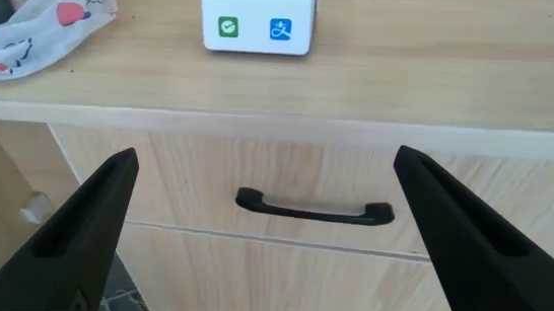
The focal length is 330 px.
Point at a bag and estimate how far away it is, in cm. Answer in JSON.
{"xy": [64, 13], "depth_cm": 29.2}
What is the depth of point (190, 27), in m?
0.342
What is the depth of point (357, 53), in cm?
29.4
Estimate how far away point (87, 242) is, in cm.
8.2
